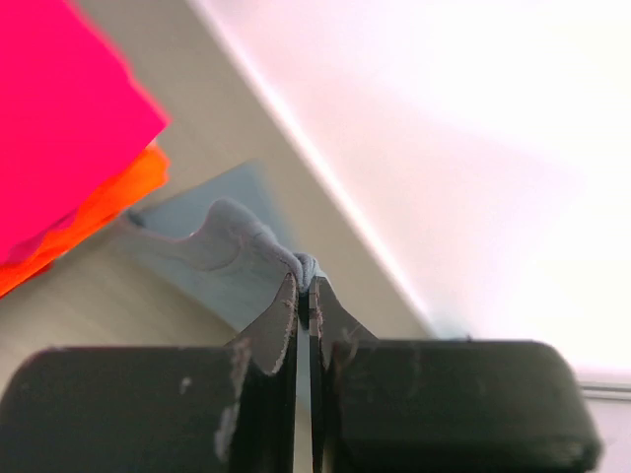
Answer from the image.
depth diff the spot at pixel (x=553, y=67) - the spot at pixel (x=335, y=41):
-71 mm
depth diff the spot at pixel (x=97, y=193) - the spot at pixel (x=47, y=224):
51 mm
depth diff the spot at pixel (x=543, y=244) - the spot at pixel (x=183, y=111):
135 mm
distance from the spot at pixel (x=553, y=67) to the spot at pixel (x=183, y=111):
466 mm
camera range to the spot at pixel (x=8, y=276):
269 mm
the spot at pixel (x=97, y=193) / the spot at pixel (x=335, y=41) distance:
386 mm
